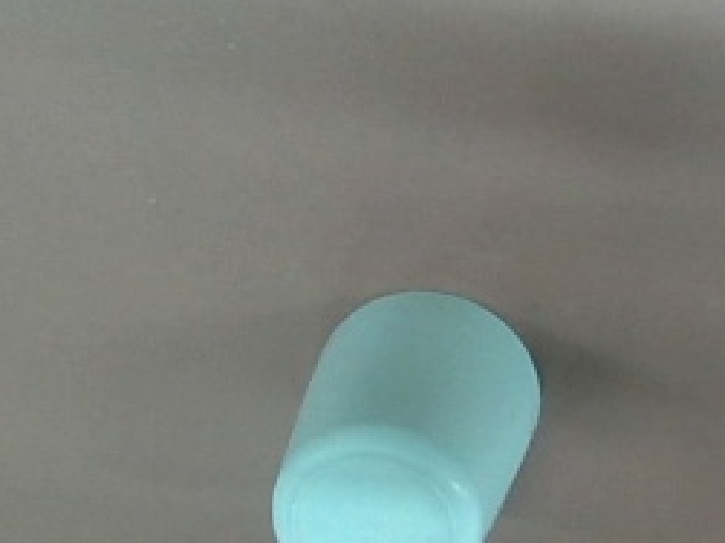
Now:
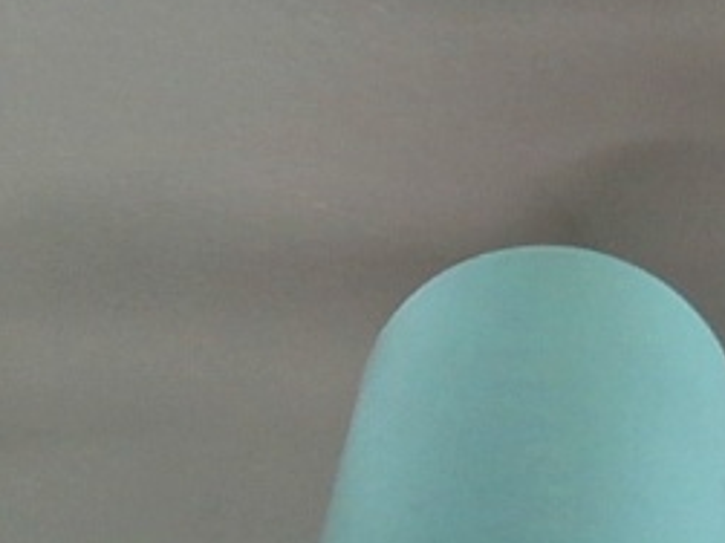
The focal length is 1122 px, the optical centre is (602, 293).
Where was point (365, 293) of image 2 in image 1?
[177, 283]
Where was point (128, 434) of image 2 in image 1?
out of view
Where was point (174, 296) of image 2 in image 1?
[8, 258]
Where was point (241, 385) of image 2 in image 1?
[52, 348]
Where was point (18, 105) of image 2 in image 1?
out of view
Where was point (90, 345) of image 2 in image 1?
out of view
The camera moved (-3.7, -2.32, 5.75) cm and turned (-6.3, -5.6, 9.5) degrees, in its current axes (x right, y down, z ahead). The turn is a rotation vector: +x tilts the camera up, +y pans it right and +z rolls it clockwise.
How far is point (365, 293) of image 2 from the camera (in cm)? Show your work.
Match in image 1: (177, 283)
Lens distortion: small
Without the rotation = (177, 283) rotated by (6.3, 5.6, -9.5) degrees = (291, 221)
Parallax in x = 291 - 365 = -74 px
Pixels from centre = 291 - 602 = -311 px
Depth = (focal length × move right - pixels from centre × move ahead) / parallax = (1122 × (-3.7) - (-311) × 5.75) / (-74) = (-4151.4 - (-1788.25)) / (-74) = -2363.15 / (-74) = 31.9 cm
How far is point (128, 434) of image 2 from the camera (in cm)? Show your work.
Match in image 1: out of view, so can't triangulate
Depth by eye ≈ 33.5 cm
